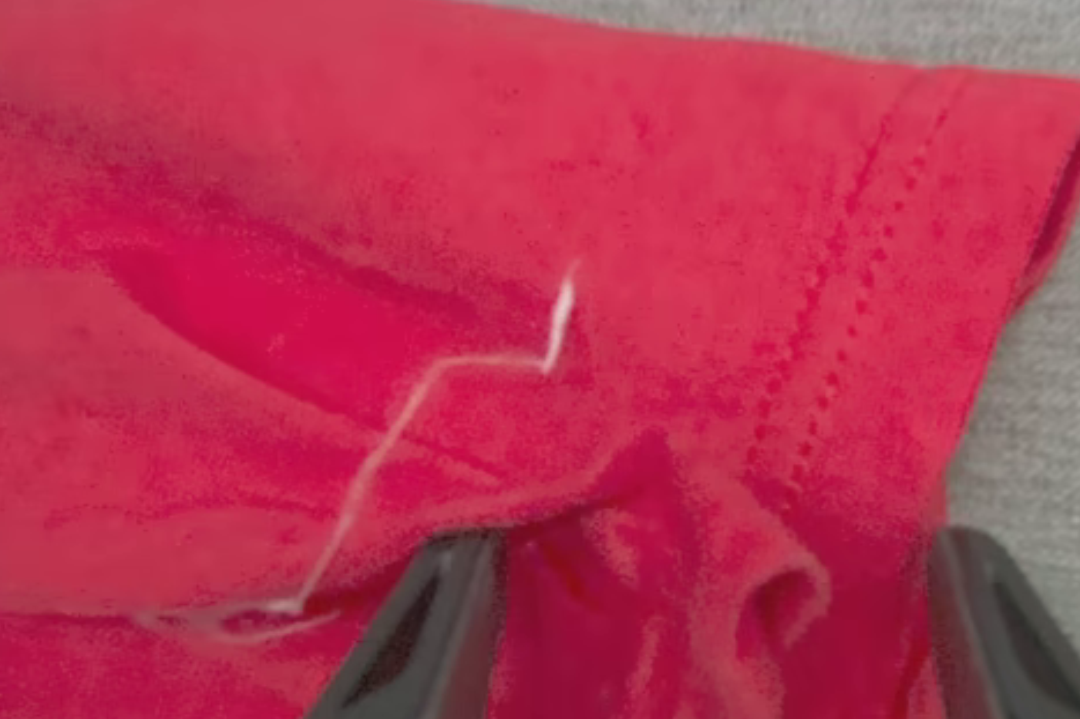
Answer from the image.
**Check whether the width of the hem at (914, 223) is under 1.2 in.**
Yes

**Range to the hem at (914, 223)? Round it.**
11 cm

